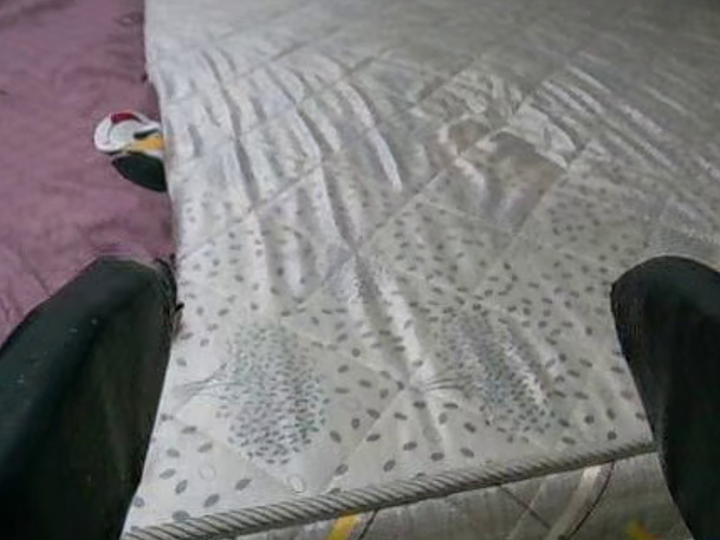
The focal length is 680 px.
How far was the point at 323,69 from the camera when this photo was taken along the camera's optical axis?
797 millimetres

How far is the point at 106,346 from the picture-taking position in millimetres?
74

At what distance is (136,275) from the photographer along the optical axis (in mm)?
86

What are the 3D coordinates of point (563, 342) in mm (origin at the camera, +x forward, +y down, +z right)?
(465, 49, 137)

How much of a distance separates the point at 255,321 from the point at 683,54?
84.6cm

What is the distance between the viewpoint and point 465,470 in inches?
14.79

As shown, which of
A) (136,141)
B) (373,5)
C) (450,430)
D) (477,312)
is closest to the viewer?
(450,430)

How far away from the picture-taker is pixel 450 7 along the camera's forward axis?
3.427ft

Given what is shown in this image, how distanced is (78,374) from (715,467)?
0.234 ft

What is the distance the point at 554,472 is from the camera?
0.385m

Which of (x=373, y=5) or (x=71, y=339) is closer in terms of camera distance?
(x=71, y=339)

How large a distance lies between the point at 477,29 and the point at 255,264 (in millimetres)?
638

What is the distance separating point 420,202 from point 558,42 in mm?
521

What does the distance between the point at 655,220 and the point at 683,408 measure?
0.563m

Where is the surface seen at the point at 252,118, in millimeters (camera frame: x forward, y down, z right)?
(678, -153, -108)

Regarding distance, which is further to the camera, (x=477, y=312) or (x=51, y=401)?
(x=477, y=312)

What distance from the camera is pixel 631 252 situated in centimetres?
55.9

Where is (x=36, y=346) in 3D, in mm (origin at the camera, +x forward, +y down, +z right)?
(68, 8, -32)

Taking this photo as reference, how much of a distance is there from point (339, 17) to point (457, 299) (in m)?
0.608

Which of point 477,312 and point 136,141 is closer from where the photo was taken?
point 477,312

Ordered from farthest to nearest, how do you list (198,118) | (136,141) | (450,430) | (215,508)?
(198,118) → (136,141) → (450,430) → (215,508)

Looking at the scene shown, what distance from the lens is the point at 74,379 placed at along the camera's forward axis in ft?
0.218

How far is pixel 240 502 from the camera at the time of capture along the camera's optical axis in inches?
13.61
